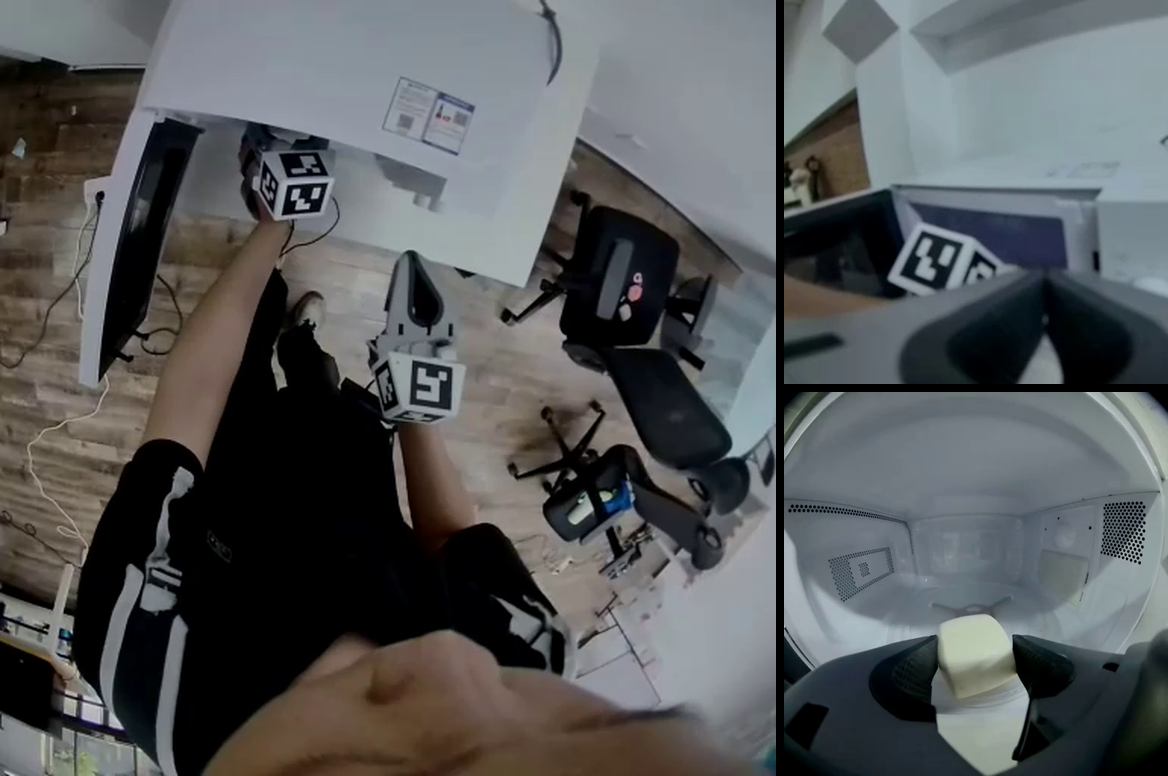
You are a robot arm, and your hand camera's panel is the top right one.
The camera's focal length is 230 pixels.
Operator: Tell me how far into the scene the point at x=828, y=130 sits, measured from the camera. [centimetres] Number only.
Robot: 195.5
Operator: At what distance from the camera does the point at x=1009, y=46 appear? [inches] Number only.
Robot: 25.8
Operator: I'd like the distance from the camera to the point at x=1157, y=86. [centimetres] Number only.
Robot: 41.3
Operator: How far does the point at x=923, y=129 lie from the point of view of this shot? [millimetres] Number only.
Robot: 817
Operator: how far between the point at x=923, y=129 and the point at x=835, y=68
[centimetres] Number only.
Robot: 103.6
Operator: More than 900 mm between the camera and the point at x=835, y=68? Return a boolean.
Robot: true
